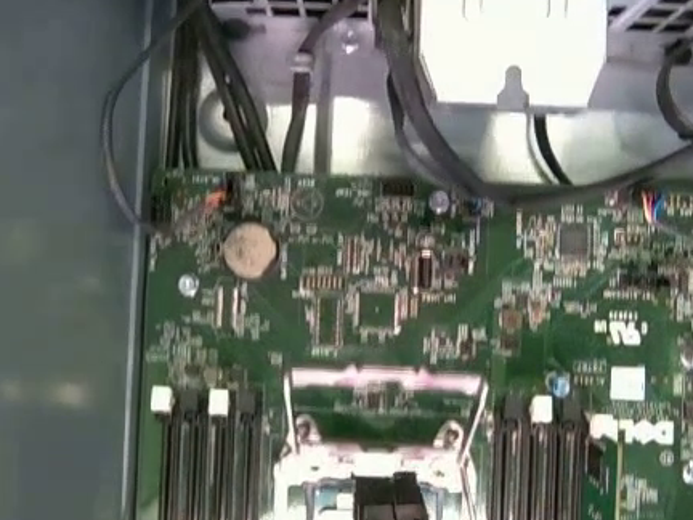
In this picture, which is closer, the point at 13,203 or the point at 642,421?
the point at 13,203

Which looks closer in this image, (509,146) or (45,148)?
(45,148)

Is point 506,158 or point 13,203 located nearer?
point 13,203

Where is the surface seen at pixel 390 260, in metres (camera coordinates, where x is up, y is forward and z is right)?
(0.000, 0.243, 0.017)

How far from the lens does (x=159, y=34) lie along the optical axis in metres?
0.220

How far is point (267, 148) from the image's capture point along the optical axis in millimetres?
255

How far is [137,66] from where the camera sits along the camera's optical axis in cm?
21.4

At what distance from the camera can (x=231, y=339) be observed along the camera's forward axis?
0.244 m

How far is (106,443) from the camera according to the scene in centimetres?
22.0

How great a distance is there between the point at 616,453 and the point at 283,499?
0.394ft

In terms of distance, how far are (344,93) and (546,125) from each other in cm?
8.1

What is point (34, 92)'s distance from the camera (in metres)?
0.159

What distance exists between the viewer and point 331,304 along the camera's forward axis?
0.243m

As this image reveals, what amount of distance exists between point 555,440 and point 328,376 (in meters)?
0.088

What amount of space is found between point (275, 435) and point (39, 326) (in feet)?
0.340

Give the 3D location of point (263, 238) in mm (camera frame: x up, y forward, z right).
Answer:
(8, 238, -31)

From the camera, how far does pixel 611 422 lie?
0.723 feet

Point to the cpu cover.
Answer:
[389, 464]
